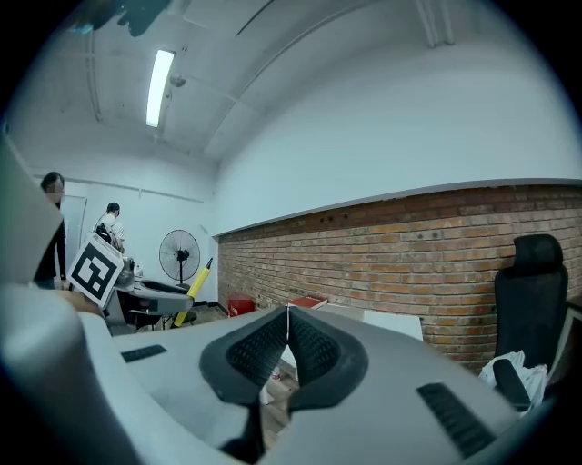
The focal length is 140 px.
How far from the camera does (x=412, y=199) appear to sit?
0.62 meters

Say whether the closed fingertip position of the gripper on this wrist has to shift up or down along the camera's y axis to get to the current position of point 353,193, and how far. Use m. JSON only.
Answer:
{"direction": "up", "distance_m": 0.287}

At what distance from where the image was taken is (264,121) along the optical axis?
5.142 ft

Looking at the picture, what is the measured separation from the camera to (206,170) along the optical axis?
8.144ft

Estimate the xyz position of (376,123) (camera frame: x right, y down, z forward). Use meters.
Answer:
(0.524, -0.684, 0.631)

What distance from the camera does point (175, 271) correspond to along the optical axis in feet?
5.63

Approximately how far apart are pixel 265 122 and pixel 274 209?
134.5cm

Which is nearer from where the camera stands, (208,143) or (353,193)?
(353,193)

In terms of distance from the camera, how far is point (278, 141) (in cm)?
127.2

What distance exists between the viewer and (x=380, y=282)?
2.297ft

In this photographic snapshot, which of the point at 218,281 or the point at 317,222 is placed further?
the point at 218,281

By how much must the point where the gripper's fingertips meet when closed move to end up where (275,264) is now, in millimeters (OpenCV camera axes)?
(-148, 242, 1203)

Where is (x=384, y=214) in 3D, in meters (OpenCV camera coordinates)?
(0.553, -0.118, 0.730)

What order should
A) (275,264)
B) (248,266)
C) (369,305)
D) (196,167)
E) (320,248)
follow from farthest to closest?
(196,167)
(248,266)
(275,264)
(320,248)
(369,305)

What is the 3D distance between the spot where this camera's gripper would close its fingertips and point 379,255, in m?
0.81

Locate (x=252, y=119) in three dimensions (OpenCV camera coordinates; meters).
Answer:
(-0.602, -1.752, 1.687)

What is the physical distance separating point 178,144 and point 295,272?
3.18 m

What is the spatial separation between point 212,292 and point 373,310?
2.67 m

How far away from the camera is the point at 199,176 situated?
7.812ft

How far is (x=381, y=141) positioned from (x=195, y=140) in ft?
9.72

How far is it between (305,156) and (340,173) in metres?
0.38

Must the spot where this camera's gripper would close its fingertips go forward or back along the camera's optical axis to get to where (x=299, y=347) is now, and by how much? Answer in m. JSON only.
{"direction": "back", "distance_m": 0.018}

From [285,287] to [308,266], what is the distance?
0.32 meters

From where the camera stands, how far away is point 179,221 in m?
2.11

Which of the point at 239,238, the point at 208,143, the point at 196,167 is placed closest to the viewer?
the point at 239,238

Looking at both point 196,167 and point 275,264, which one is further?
point 196,167

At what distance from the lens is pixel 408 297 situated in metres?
0.58
